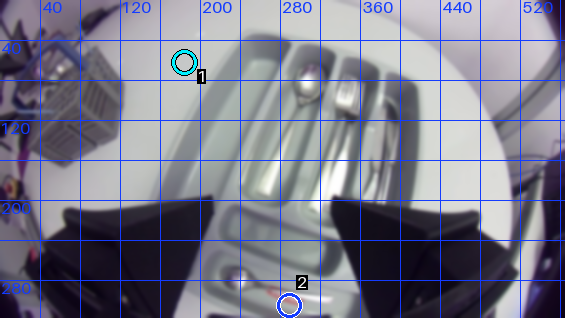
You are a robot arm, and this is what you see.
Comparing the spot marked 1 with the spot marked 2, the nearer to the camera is the spot marked 2.
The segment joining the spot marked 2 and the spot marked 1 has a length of 42.7 centimeters.
